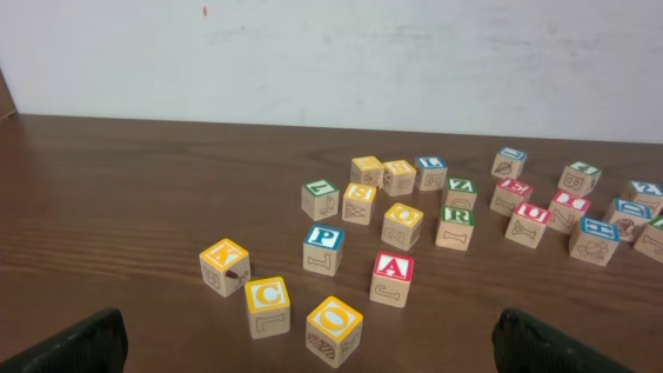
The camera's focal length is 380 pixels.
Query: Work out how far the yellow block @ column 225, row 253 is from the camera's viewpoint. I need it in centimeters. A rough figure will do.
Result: approx. 32 cm
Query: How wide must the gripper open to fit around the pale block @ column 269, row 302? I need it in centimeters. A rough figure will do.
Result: approx. 3 cm
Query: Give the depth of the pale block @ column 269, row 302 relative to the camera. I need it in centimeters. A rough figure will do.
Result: approx. 27 cm
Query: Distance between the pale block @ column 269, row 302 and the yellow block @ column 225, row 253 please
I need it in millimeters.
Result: approx. 66 mm
